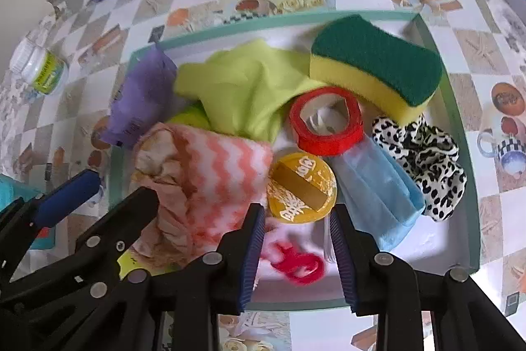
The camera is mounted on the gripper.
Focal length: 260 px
<question>Which direction, right or left, would a robot push the blue cloth located at (383, 200) to get it to the purple packet?</question>
<answer>Left</answer>
<question>Is the red tape roll too wide for a parallel gripper with a 3 centimeters stroke?</question>
<answer>Yes</answer>
<question>Which horizontal direction does the red tape roll take toward the purple packet in this image, right or left?</question>
<answer>Left</answer>
<question>right or left: where does the spotted scrunchie have to go to get to the purple packet?</question>
<answer>Left</answer>
<question>To land on the blue cloth located at (383, 200), should the red tape roll move up or down on screen?</question>
<answer>Down</answer>
